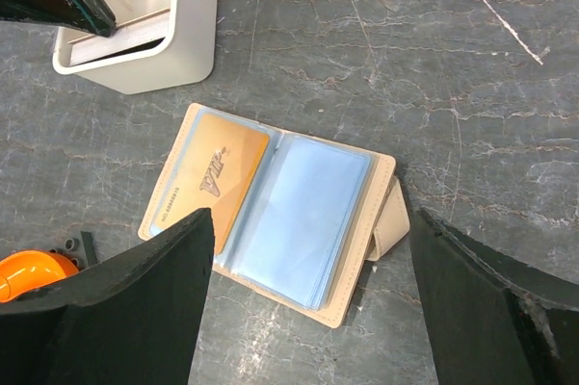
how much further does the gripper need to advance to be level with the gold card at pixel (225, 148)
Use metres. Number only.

0.107

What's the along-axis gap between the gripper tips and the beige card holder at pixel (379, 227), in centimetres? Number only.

4.2

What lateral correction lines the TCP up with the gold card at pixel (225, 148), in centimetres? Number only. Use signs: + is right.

-5.9

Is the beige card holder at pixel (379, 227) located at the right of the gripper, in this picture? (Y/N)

Y.

